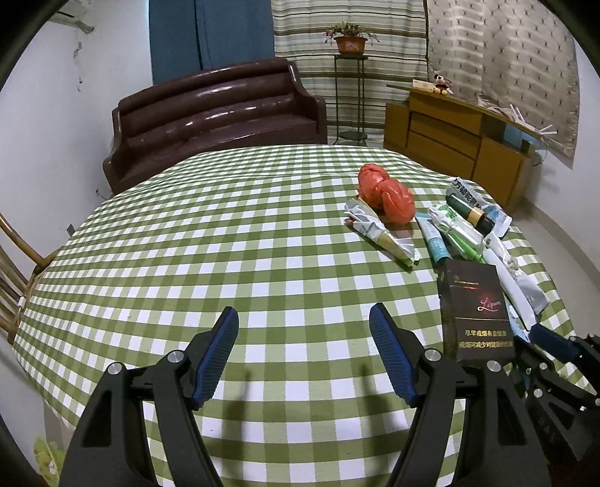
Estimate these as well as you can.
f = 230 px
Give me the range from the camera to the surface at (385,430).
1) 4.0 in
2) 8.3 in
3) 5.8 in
1)
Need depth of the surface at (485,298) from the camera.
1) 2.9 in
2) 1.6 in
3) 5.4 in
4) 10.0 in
3)
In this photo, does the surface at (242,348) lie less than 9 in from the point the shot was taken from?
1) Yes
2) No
1)
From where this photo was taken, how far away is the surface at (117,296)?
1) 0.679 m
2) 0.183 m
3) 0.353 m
2)
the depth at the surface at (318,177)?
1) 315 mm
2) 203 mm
1)
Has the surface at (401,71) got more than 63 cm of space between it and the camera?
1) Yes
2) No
1)
